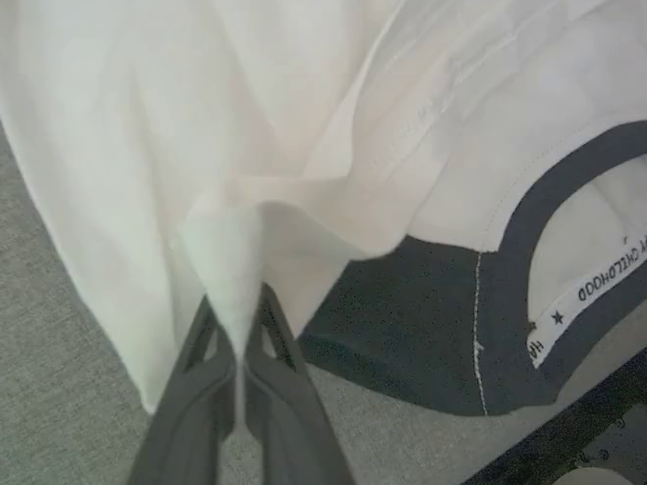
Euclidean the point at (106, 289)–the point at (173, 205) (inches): 1.2
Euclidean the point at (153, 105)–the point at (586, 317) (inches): 6.6
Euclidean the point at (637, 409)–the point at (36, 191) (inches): 20.0
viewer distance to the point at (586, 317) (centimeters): 19.0
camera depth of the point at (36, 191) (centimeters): 13.3
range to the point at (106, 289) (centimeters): 13.1
